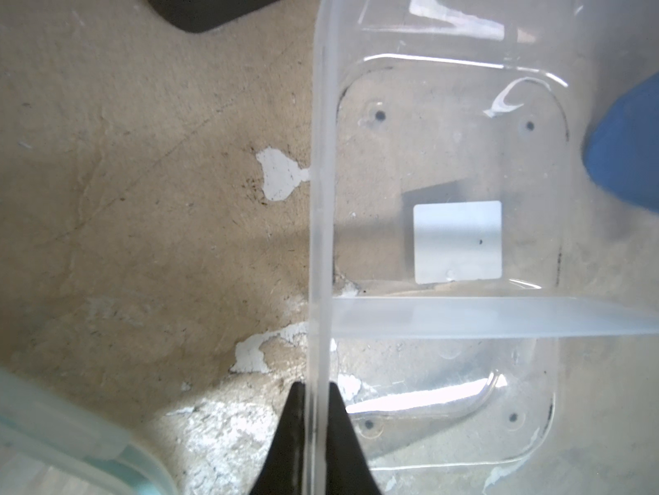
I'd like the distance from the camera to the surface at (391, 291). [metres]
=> 0.140 m
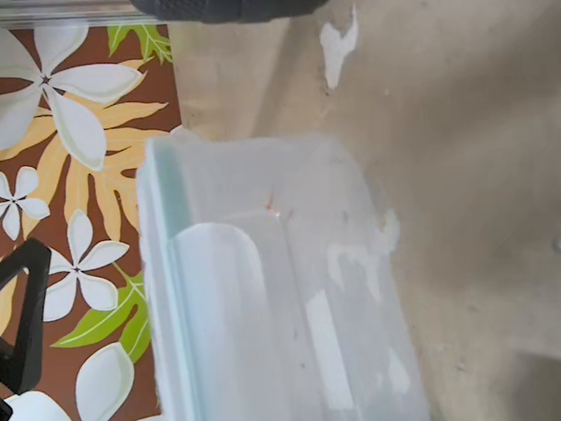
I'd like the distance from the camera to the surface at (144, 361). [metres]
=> 0.711 m
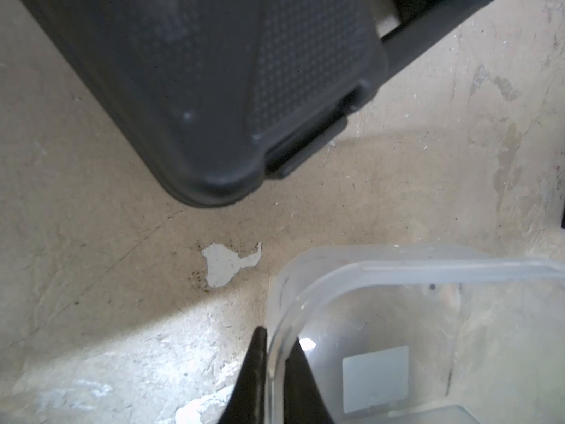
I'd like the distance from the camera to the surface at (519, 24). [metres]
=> 0.204 m
